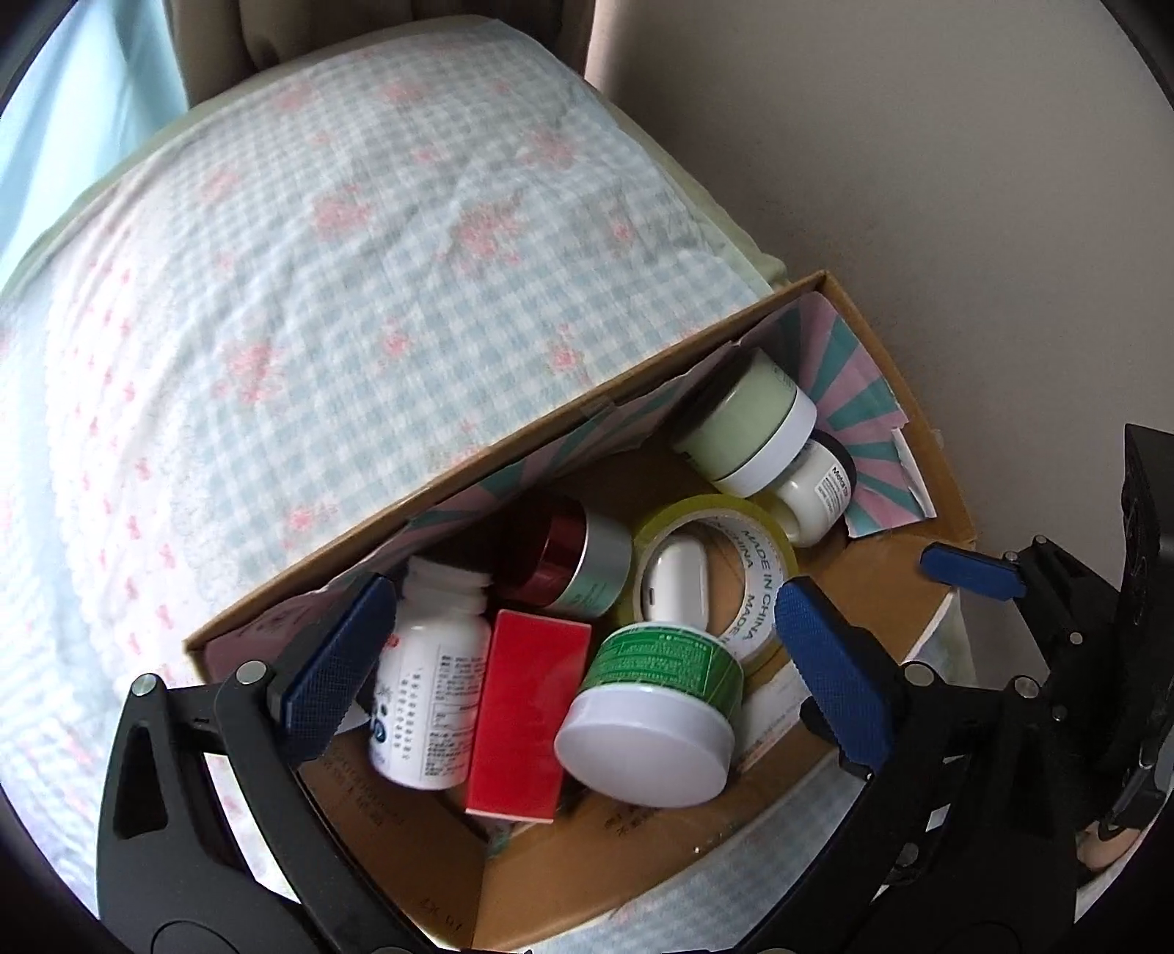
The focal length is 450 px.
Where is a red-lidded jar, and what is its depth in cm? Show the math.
Pixel: (573, 558)
Opposite edges: (552, 616), (569, 497)
Size in the image = √((569 − 552)² + (616 − 497)²) = 120 px
True size ≈ 5.2 cm
Distance = focal length × true size ÷ size in the image = 450 × 5.2 ÷ 120 = 19.5 cm
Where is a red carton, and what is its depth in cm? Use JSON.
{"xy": [525, 720], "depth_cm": 16.8}
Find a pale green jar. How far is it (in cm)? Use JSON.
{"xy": [749, 426], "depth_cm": 19.1}
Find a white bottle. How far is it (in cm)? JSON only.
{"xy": [434, 698], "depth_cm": 15.7}
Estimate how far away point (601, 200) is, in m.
0.28
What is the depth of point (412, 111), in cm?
27.9
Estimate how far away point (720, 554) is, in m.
0.24
